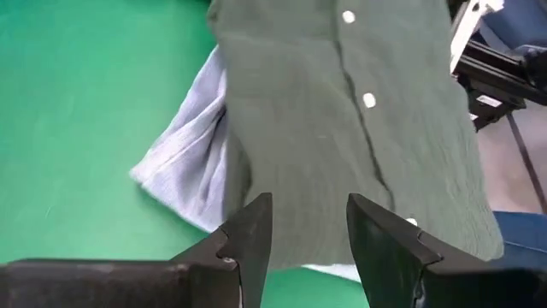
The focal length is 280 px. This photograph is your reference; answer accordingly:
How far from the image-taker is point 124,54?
0.902 feet

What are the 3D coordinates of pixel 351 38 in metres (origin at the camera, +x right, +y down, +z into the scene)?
(0.067, -0.104, 0.242)

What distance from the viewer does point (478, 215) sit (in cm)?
21.2

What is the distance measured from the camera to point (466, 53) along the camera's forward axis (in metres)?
0.456

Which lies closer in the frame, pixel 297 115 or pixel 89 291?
pixel 89 291

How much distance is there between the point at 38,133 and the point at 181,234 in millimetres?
138

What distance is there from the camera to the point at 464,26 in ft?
1.187

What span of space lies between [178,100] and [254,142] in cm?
12.8

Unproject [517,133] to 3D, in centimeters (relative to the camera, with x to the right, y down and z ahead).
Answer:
(163.5, -16.3, 185.1)

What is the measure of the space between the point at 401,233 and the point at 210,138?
0.164 meters

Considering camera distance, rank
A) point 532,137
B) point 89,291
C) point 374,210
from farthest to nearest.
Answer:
point 532,137 → point 374,210 → point 89,291

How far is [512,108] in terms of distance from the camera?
484mm

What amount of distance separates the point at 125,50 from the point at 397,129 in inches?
10.61

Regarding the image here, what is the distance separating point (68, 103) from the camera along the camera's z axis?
0.771 feet

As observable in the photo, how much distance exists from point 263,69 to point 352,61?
0.079 metres

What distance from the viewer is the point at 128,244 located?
0.662 feet

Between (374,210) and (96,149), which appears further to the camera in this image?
(96,149)

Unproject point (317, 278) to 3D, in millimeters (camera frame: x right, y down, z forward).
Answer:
(34, 100, 227)

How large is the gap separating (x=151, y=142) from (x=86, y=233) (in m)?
0.086

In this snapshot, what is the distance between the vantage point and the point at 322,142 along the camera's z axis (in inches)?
7.63

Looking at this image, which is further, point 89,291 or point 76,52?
point 76,52

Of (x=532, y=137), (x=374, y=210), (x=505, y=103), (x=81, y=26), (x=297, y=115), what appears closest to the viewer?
(x=374, y=210)

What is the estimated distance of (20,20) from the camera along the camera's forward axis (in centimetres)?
25.6
